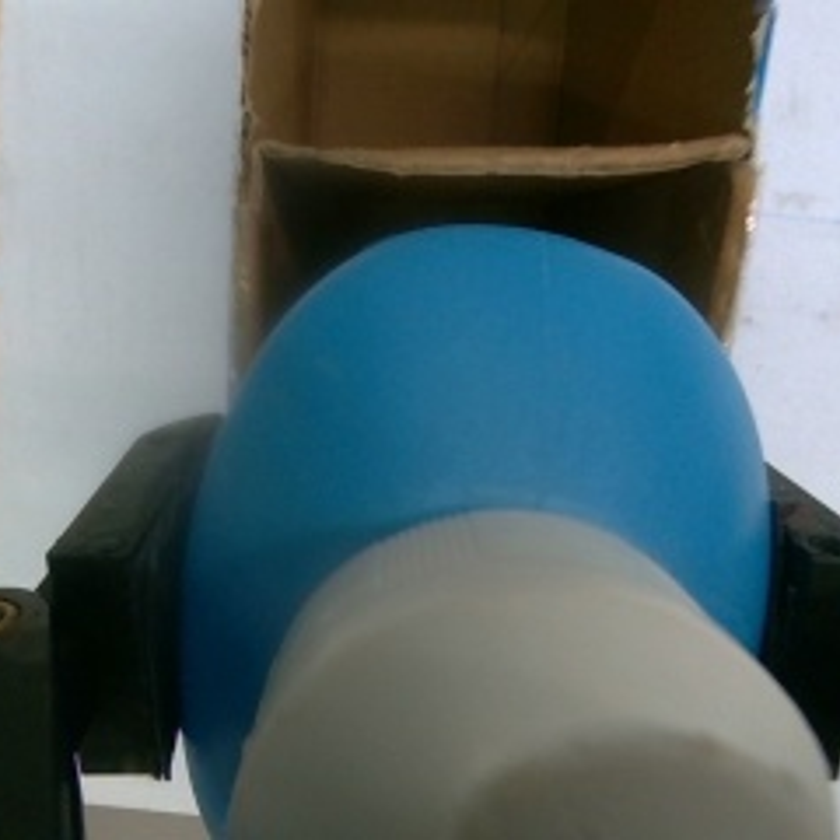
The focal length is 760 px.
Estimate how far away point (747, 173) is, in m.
0.147
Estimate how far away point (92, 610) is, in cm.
7.2
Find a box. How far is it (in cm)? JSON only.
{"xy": [547, 113], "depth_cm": 29.1}
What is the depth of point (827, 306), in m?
0.311
